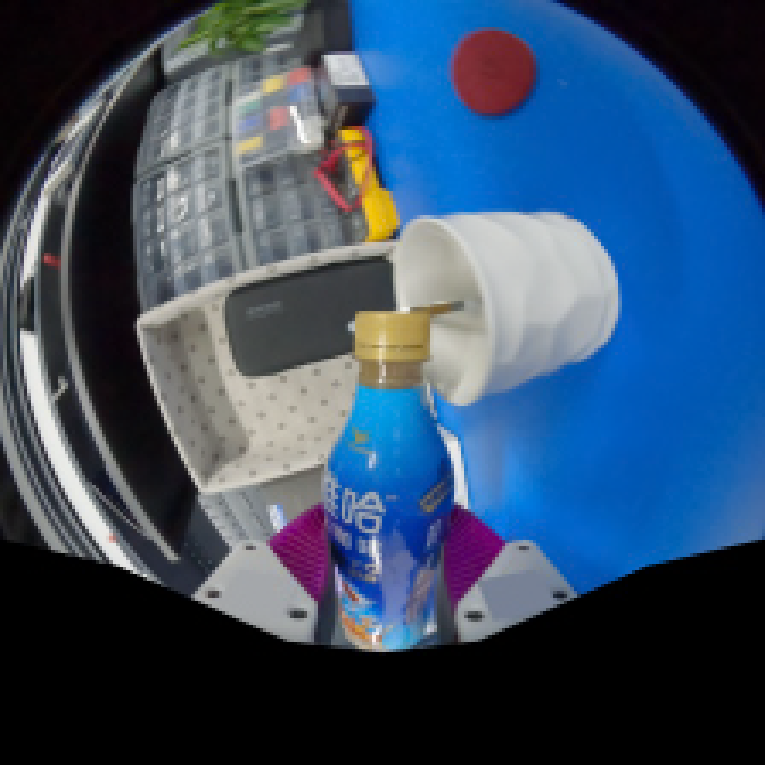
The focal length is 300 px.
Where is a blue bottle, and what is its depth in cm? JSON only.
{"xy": [387, 479], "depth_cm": 9.0}
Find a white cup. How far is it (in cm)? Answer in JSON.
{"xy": [524, 288], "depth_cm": 8.7}
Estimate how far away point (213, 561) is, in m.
0.619
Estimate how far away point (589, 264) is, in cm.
9.9
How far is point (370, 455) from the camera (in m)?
0.092
